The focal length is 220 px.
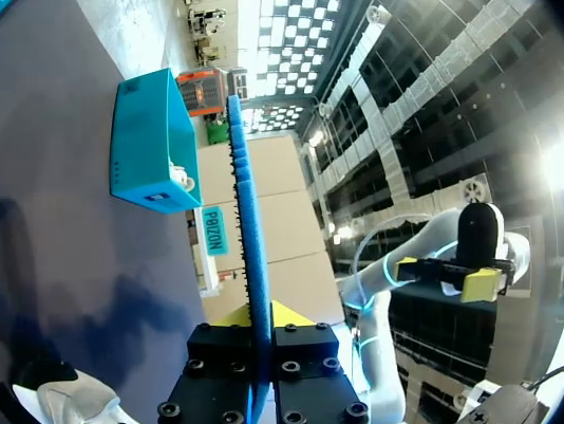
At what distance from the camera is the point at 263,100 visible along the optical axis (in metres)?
7.834

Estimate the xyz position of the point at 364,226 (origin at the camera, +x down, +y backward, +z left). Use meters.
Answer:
(0.435, -6.421, -2.509)

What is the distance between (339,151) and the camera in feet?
24.247

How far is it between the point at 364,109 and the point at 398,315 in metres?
5.981

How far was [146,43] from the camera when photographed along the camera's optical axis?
2.166 m

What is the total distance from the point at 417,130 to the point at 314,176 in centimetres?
449.7

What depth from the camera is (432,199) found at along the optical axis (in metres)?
4.049

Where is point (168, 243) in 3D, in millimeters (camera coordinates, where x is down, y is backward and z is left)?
(108, -687, 386)

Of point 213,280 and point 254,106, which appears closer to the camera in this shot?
point 213,280

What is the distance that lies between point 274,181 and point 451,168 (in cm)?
383.3

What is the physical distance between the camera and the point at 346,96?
20.891ft

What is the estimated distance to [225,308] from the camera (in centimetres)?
200.5

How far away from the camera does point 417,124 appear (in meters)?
4.266

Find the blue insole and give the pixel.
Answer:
[249, 263]

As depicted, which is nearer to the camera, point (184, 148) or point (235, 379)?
point (235, 379)

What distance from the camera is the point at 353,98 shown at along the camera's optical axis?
20.237 feet

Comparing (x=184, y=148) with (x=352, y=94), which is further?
(x=352, y=94)

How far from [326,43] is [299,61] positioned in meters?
1.216
